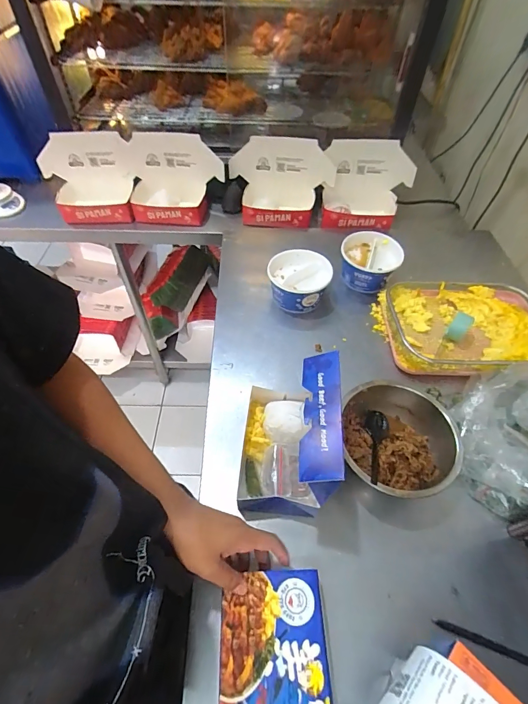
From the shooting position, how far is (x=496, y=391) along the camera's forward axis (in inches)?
20.91

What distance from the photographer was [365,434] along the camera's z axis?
534mm

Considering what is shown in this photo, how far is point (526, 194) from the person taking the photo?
104.5 centimetres

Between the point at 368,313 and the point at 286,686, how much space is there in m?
0.58

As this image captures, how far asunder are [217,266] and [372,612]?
128.9 cm

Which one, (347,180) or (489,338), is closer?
(489,338)

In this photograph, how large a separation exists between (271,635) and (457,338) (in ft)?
1.82

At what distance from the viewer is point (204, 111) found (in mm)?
980

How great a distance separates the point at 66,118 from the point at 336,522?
1114 mm

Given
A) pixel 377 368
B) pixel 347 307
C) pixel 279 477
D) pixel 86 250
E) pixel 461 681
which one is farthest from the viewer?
pixel 86 250

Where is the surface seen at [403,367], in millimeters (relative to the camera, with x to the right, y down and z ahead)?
(249, 28, 639)

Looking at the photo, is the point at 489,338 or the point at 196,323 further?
the point at 196,323

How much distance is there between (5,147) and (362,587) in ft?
4.38

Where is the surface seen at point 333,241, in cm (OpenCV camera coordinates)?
(17.3, -27.7, 89.6)

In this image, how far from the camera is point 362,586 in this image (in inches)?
17.52

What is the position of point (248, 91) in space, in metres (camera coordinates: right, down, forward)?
(-0.041, -0.676, 0.931)

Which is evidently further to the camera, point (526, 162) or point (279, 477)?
point (526, 162)

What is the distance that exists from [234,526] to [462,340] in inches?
20.61

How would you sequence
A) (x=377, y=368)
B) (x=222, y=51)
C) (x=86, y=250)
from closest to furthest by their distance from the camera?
(x=377, y=368)
(x=222, y=51)
(x=86, y=250)

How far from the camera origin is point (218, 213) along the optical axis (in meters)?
1.00

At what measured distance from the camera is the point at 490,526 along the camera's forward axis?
0.51 m

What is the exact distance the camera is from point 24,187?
3.478ft

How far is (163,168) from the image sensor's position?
971 mm
